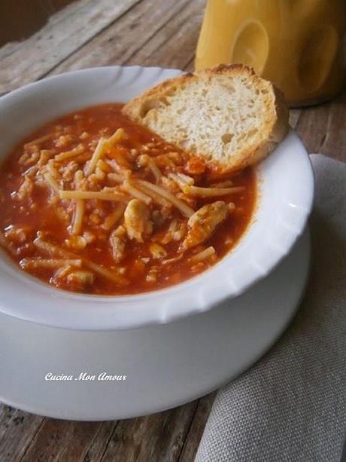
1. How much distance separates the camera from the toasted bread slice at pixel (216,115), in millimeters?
571 mm
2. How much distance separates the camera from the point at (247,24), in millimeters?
630 mm
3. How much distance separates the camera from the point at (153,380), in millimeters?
466 mm
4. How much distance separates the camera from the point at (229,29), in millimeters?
638 mm
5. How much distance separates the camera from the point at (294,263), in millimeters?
523 mm
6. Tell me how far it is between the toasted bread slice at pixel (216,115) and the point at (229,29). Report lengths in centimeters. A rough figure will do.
10 cm
